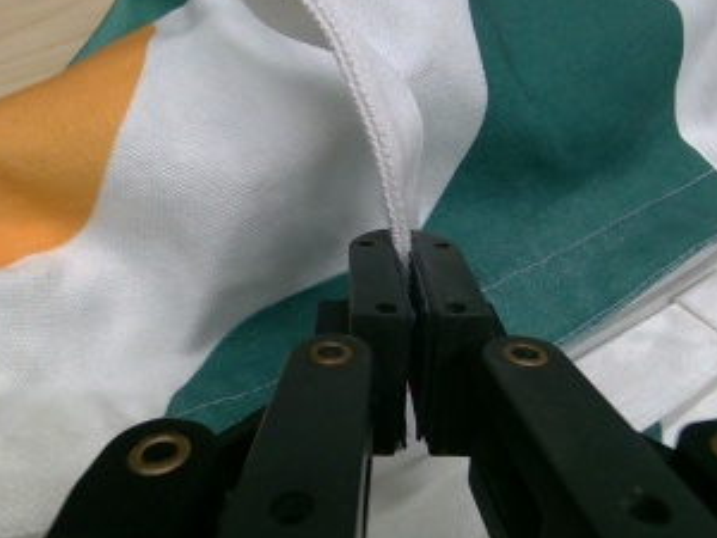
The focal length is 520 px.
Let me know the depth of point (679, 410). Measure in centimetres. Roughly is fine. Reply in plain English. The camera is separated from point (679, 410) by 15 cm.
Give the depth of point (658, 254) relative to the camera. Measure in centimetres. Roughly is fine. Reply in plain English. The estimated depth of point (658, 254) from the camera is 17 cm.
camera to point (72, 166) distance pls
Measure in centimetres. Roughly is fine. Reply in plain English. Point (72, 166) has a depth from the camera of 13 cm.
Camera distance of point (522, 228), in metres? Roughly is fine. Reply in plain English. From the lens, point (522, 228) is about 0.17 m away.
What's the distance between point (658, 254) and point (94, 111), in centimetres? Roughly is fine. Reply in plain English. The distance from point (658, 254) to point (94, 111) is 17 cm.
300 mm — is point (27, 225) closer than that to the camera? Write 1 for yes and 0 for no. 1
